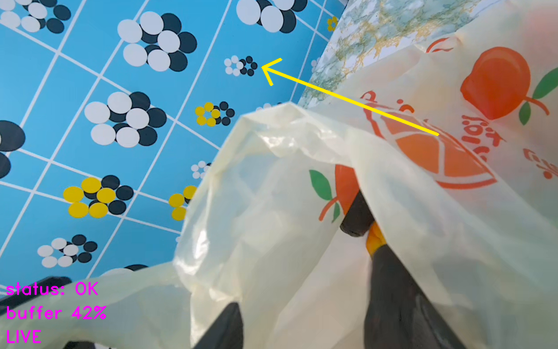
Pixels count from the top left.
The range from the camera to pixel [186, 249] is 11.9 cm.
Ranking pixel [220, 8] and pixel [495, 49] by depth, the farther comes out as pixel [220, 8].
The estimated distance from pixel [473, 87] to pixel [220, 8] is 50.4 cm.
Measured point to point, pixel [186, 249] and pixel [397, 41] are 36.7 cm apart.
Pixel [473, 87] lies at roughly 18.6 cm from the camera.
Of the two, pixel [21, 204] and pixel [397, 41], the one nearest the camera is pixel [397, 41].
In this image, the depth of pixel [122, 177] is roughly 60.4 cm.
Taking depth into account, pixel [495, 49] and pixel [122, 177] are 61.1 cm apart.
